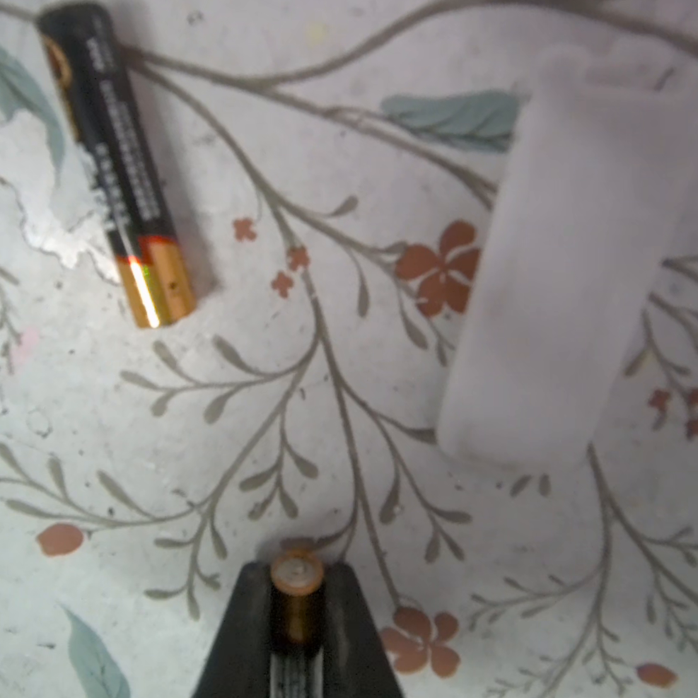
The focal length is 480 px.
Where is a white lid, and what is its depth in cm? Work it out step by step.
Position in the image: (580, 260)
Edge pixels: (487, 238), (647, 296)
Size in the image = √((647 - 487)² + (296 - 238)²) = 170 px
Physical size ≈ 2.8 cm
Depth = focal length × physical size / size in the image = 480 × 2.8 / 170 = 7.9 cm
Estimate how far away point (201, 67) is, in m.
0.072
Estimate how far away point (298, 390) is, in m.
0.085
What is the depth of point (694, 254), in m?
0.074
